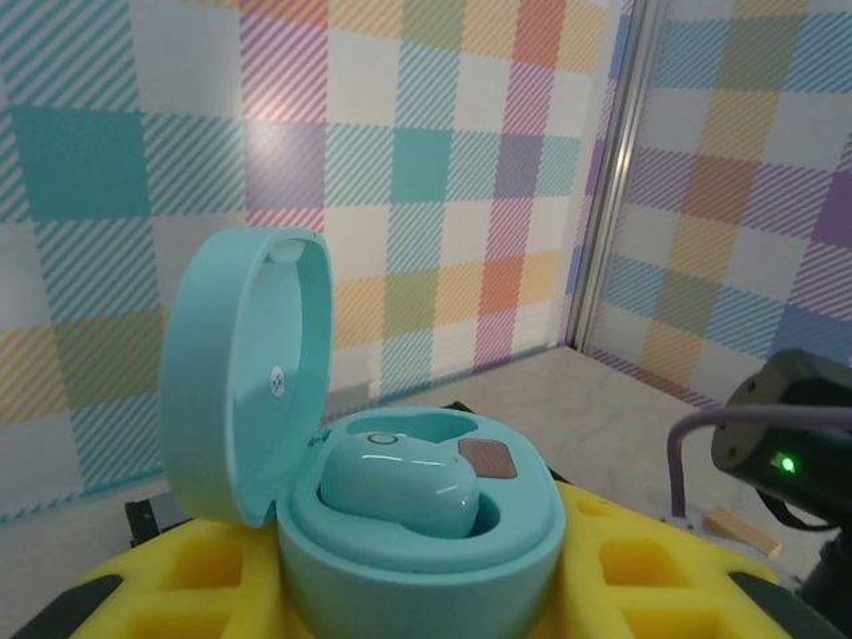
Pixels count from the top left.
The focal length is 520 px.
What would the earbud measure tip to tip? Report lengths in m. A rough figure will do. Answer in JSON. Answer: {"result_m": 0.02}
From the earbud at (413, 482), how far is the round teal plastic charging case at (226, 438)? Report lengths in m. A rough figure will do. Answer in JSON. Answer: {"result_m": 0.02}
